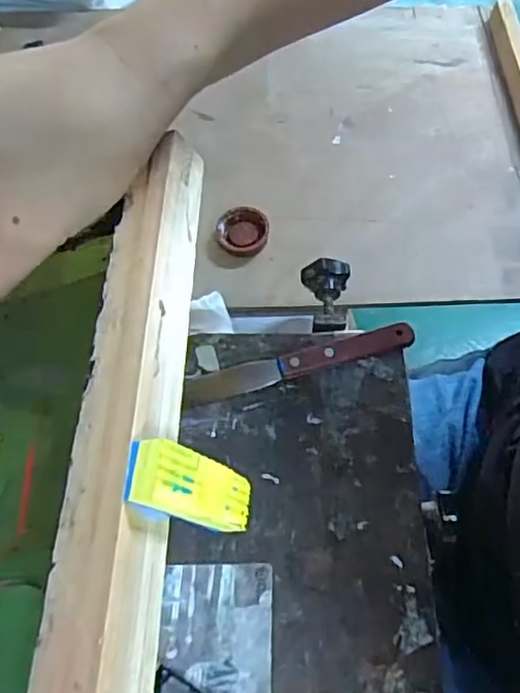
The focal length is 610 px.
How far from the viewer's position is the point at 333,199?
55.2 centimetres

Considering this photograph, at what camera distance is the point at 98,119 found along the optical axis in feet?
0.747

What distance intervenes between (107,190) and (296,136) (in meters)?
0.388

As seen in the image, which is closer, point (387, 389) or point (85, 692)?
point (85, 692)

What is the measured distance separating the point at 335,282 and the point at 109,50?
0.877 ft

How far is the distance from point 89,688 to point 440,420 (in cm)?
37.5

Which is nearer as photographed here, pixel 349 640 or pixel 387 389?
pixel 349 640

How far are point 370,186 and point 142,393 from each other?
15.78 inches

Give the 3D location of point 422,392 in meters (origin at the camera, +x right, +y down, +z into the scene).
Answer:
(0.145, 0.037, 0.535)

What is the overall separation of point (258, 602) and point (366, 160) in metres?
0.396

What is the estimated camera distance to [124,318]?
23.6cm

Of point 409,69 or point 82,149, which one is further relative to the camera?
point 409,69

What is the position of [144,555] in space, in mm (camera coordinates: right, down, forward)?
(-35, 63, 208)

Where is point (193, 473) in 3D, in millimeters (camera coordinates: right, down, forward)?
(-21, 40, 216)

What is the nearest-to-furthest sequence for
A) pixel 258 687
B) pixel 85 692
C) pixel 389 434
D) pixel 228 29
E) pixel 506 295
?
pixel 85 692 → pixel 228 29 → pixel 258 687 → pixel 389 434 → pixel 506 295

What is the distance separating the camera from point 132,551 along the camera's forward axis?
0.205 m

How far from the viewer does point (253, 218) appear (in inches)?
21.10

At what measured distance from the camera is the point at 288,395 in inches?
16.04

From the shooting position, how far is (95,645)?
19.2 cm

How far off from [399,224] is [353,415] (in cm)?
21.5

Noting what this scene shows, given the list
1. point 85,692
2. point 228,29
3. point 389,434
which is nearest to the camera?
point 85,692

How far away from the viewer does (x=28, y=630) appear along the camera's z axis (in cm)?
23.6

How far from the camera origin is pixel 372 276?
51.4 centimetres
